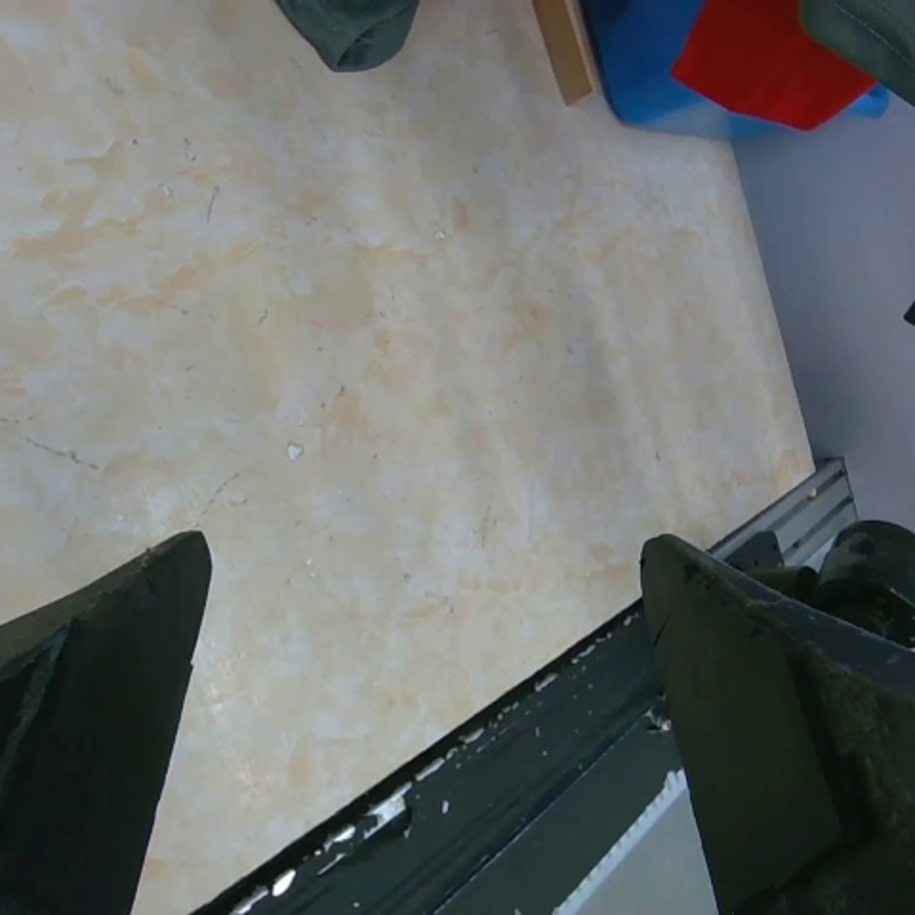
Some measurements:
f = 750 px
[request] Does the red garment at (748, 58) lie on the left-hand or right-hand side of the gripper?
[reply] right
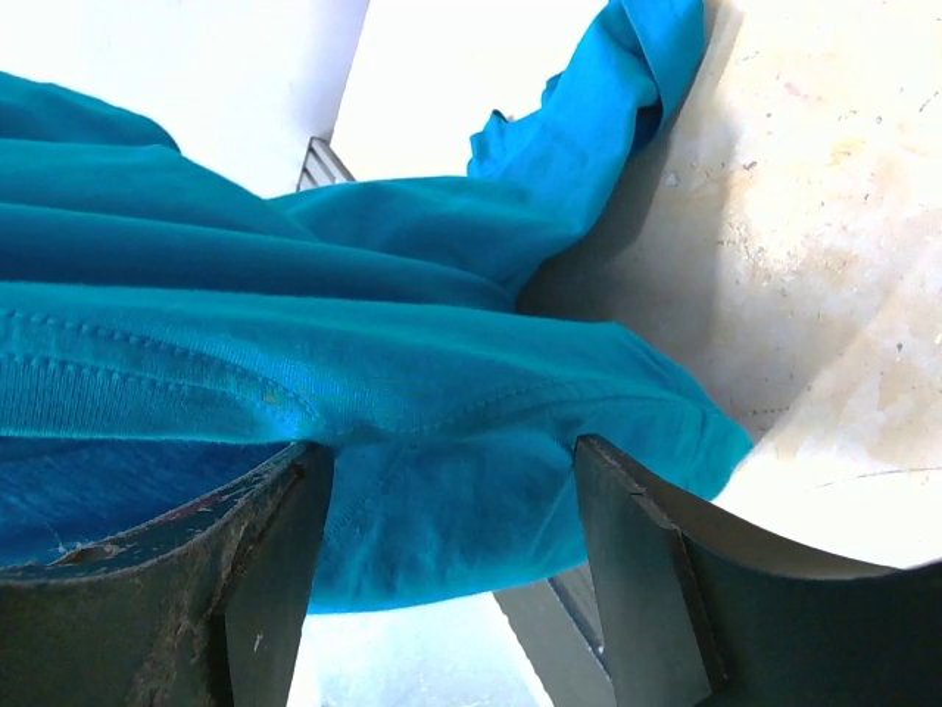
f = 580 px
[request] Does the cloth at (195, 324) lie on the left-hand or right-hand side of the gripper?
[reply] left
